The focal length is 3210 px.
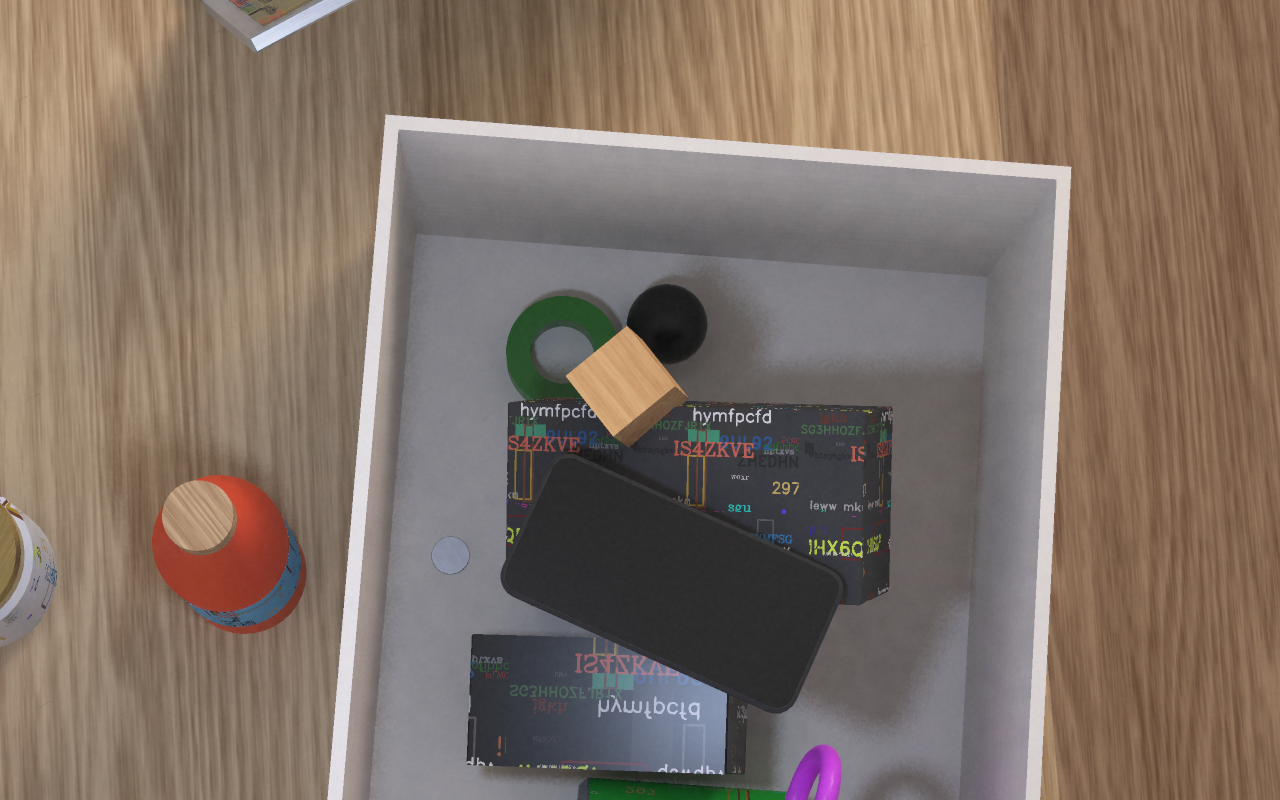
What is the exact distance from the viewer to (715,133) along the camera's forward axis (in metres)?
1.63

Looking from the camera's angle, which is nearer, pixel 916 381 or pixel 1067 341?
pixel 916 381

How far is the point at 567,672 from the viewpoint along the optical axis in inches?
58.89

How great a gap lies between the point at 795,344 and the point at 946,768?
0.732 ft

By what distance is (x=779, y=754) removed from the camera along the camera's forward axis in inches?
61.98

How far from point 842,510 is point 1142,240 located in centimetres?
108.4

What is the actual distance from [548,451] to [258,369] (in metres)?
0.20

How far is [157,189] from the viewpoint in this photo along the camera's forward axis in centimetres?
161.2

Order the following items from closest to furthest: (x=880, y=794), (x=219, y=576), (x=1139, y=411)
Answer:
(x=219, y=576) < (x=880, y=794) < (x=1139, y=411)

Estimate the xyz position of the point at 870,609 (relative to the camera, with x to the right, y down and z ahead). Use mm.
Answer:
(114, 104, 1587)

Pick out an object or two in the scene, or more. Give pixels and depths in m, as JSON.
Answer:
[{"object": "block", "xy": [626, 386], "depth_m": 1.429}, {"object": "box", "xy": [595, 709], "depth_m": 1.492}]

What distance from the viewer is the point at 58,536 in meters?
1.58

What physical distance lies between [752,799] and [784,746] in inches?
2.60

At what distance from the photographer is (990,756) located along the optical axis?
1.48m

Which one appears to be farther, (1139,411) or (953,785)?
(1139,411)

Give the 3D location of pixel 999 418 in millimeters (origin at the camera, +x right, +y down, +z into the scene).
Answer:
(171, 9, 1530)

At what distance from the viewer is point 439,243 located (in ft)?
5.28

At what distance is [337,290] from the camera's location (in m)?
1.61
